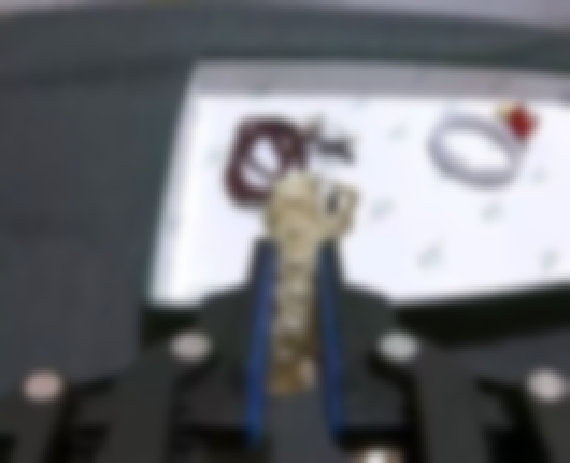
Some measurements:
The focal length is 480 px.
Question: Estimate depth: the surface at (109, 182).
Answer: around 0.289 m

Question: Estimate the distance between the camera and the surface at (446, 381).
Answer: around 0.070 m

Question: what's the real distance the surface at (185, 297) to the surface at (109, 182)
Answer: around 0.101 m

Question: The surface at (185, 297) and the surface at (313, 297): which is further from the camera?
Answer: the surface at (185, 297)

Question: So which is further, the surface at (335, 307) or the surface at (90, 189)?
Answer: the surface at (90, 189)

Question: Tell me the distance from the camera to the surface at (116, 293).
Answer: around 0.238 m

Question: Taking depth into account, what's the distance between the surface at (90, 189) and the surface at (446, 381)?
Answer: around 0.264 m

